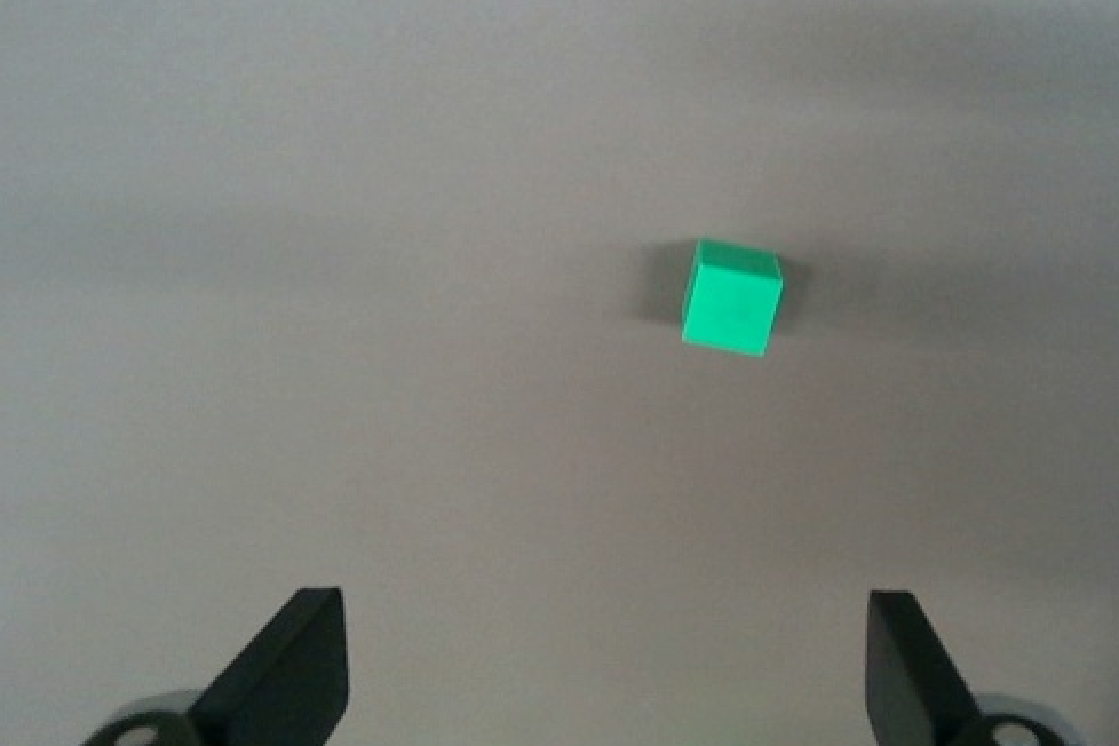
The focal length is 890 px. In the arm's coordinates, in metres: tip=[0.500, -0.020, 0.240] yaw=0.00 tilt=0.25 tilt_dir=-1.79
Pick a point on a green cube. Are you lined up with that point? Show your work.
Green cube: pixel (731, 300)
Going straight down, the gripper lands at: (665, 290)
Error right in the image ≈ 0.026 m
Error up in the image ≈ 0.005 m
Image right, in the arm's axes = (cos(yaw), sin(yaw)) = (cos(0.00), sin(0.00)) = (1.000, 0.000)
Image up, in the arm's axes = (-sin(yaw), cos(yaw)) = (0.000, 1.000)
Move = error right × image right + error up × image up = 0.026 × (1.000, 0.000) + 0.005 × (0.000, 1.000) = (0.026, 0.005) m
Target = tip + move = (0.500, -0.020) + (0.026, 0.005) = (0.526, -0.015) m
Distance to move = √(0.026² + 0.005²) = 0.026 m
Lined up (within 0.02 m)? 0.026 ≥ 0.02, so no
